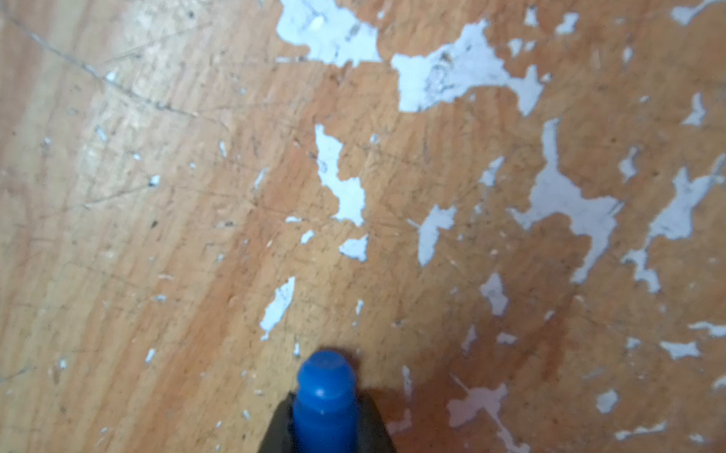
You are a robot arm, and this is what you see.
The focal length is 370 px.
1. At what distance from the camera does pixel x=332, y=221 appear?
~8.5 cm.
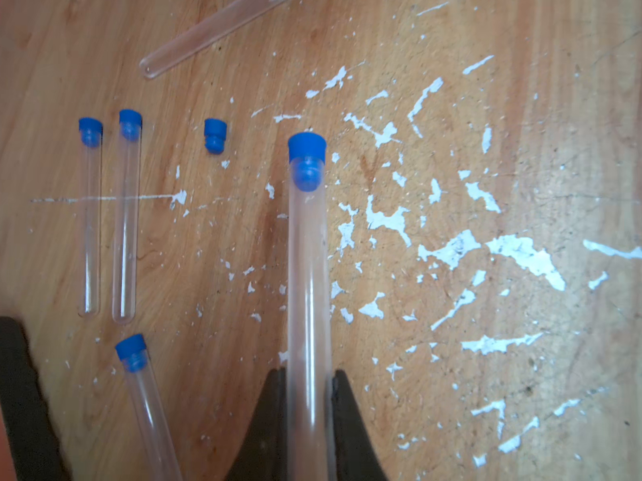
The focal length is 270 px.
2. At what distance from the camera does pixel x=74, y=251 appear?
~22.4 cm.
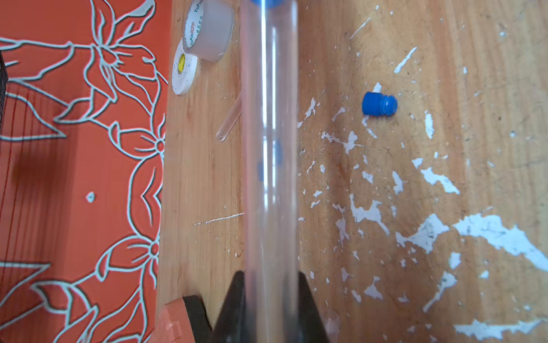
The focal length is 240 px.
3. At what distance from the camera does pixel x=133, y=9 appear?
~59.8 cm.
